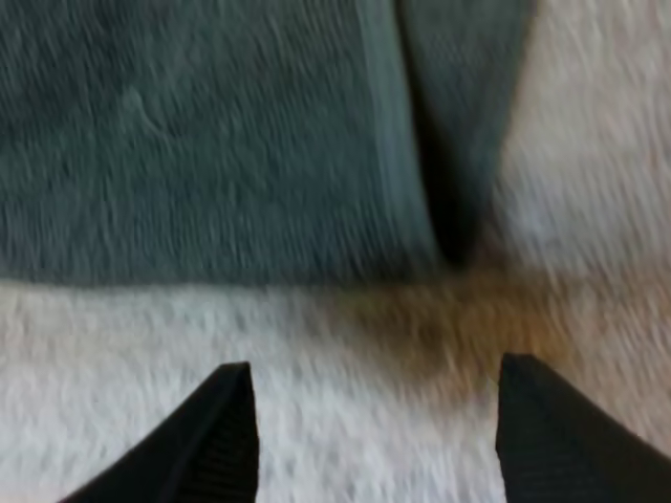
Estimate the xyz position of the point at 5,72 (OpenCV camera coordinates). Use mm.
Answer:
(-91, -51, 173)

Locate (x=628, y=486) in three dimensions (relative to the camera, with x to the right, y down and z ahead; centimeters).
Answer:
(3.5, 2.7, 7.8)

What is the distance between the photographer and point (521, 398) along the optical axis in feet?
0.38

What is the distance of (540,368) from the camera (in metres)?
0.12

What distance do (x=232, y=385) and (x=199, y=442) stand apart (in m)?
0.02

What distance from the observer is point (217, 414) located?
9.6 cm

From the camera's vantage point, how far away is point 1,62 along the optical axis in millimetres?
173

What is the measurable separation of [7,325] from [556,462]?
159 mm

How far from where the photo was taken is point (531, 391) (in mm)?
111

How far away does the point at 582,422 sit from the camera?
0.10 m

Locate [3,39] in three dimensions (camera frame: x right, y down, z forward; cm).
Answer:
(-9.1, -6.0, 17.3)

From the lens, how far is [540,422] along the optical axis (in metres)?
0.11

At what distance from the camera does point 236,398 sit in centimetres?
10.6

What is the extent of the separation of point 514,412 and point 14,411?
0.15 meters

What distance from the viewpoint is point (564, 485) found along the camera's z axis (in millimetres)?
97
